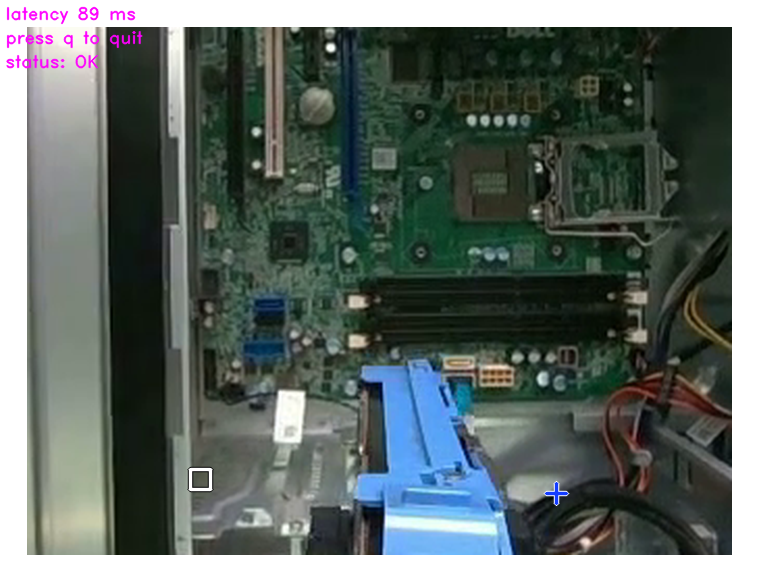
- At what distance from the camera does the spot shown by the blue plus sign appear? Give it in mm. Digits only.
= 436
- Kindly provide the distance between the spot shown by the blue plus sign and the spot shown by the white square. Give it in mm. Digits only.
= 183
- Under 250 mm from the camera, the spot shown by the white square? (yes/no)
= No.
